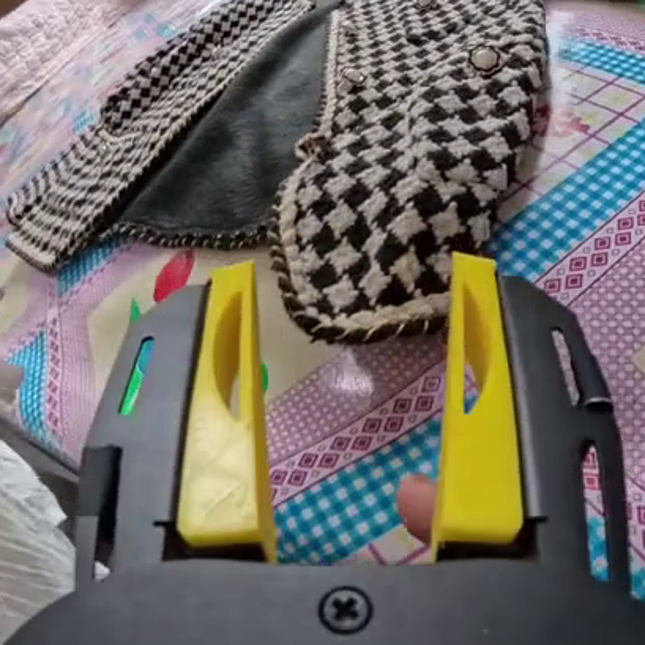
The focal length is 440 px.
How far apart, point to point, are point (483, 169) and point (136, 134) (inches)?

16.3 inches.

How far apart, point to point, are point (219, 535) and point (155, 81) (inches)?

23.6 inches.

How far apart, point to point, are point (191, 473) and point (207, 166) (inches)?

12.8 inches.

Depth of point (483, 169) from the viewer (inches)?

7.1 inches.

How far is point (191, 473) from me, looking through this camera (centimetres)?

7.3 centimetres.

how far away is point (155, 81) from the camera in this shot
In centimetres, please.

51.2 centimetres.

